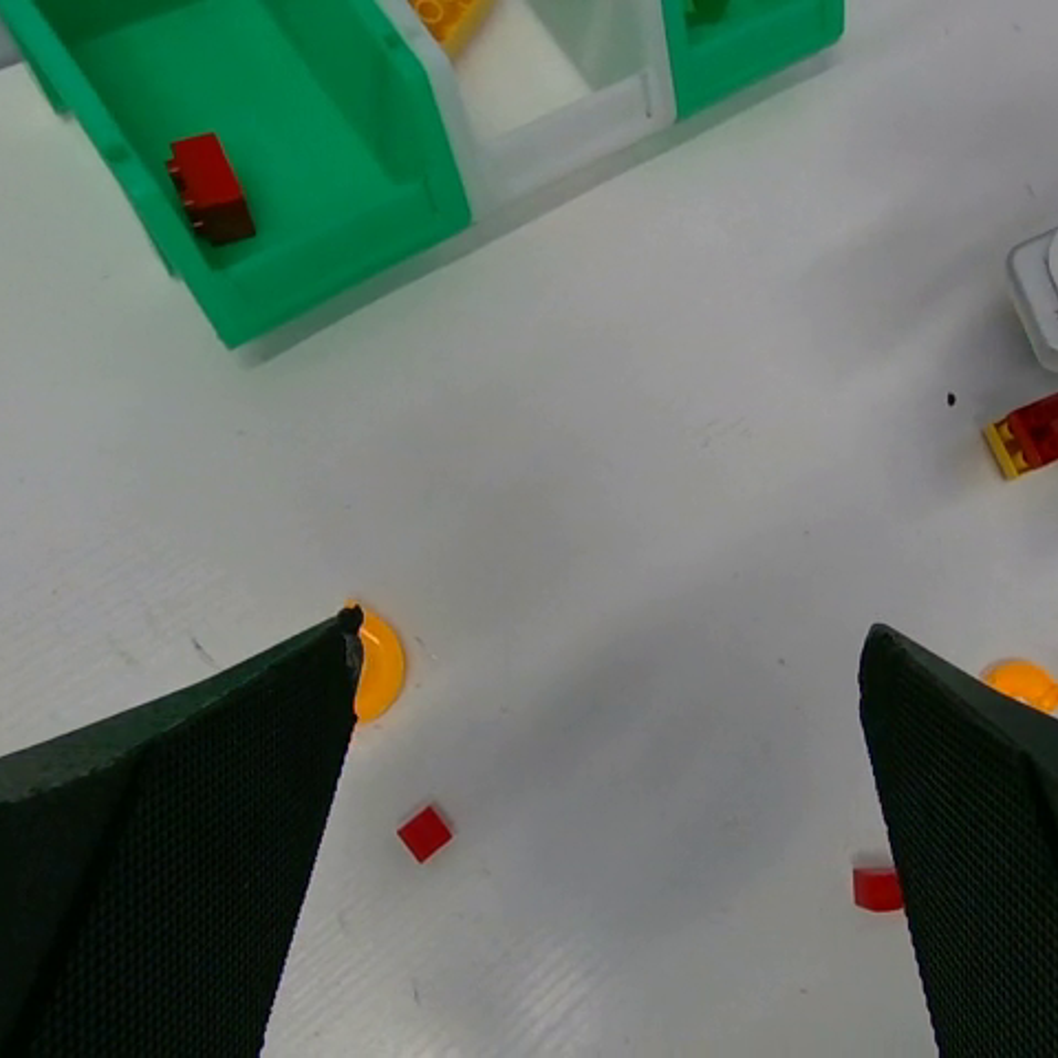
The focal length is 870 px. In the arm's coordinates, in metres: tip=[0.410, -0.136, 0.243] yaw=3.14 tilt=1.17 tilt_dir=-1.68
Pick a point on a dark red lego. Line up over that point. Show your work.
Dark red lego: pixel (206, 181)
Spot straight below the gripper: (500, 720)
Error right in the picture ≈ -0.136 m
Error up in the picture ≈ 0.212 m
Picture right, in the arm's axes = (cos(yaw), sin(yaw)) = (cos(3.14), sin(3.14)) = (-1.000, 0.002)
Picture up, in the arm's axes = (-sin(yaw), cos(yaw)) = (-0.002, -1.000)
Move = error right × picture right + error up × picture up = -0.136 × (-1.000, 0.002) + 0.212 × (-0.002, -1.000) = (0.136, -0.212) m
New position = tip + move = (0.410, -0.136) + (0.136, -0.212) = (0.546, -0.348) m
Length of the move = √(0.136² + (-0.212)²) = 0.252 m
Lined up to begin with (within 0.02 m)? 0.252 ≥ 0.02, so no
